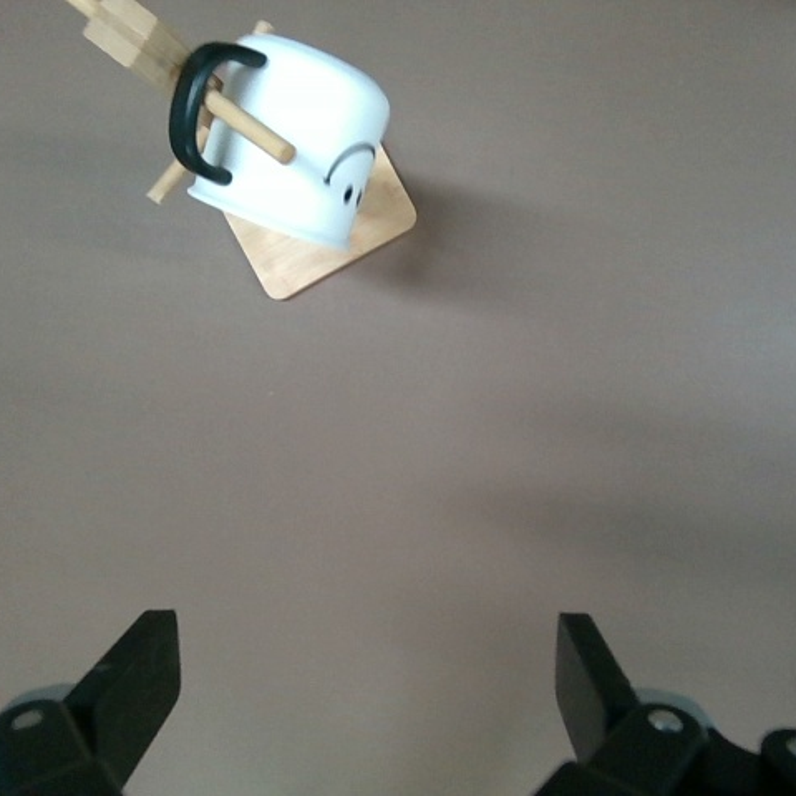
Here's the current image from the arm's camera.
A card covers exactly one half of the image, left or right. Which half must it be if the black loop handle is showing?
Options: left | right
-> right
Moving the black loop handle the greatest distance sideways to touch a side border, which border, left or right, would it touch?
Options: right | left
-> right
